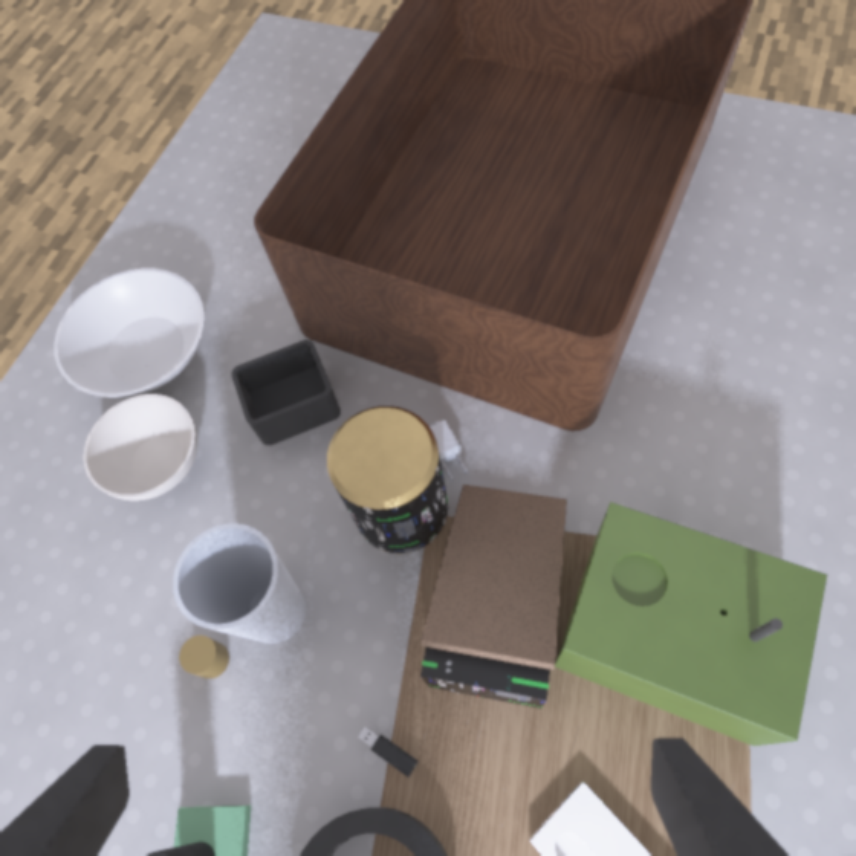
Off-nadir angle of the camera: 27 deg
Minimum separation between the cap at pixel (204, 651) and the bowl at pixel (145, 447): 117 millimetres
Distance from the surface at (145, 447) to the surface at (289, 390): 130 millimetres
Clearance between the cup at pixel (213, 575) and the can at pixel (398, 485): 53 millimetres
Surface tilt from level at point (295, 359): 90 deg
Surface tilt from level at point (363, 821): 0 deg
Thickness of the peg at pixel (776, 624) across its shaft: 6 millimetres
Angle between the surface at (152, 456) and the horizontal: 0 deg
